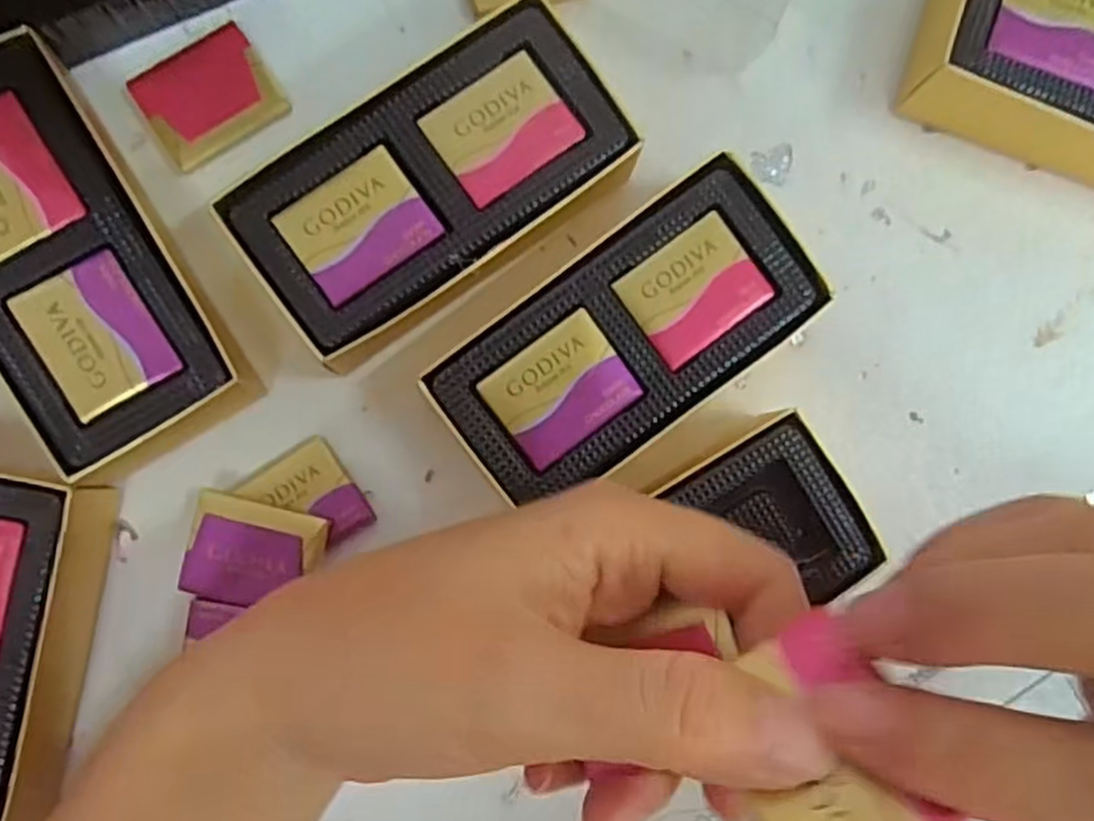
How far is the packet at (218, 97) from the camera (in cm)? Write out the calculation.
Edge pixels: (151, 131), (264, 63)
Real size ≈ 4.1 cm
Apparent size = √((264 − 151)² + (131 − 63)²) = 132 px
Focal length ≈ 770 px
Depth = focal length × real size / apparent size = 770 × 4.1 / 132 = 23.9 cm
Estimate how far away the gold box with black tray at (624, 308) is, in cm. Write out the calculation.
Edge pixels: (472, 457), (784, 223)
Real size ≈ 12.1 cm
Apparent size = √((784 − 472)² + (457 − 223)²) = 390 px
Depth = focal length × real size / apparent size = 770 × 12.1 / 390 = 23.9 cm
